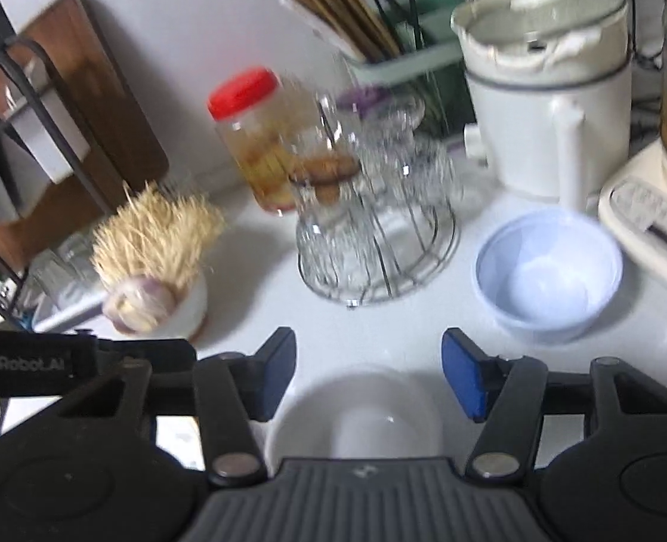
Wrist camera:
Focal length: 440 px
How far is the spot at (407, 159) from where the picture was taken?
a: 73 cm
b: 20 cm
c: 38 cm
c

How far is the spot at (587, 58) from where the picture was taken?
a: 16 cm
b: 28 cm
b

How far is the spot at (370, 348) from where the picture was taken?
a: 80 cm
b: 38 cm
b

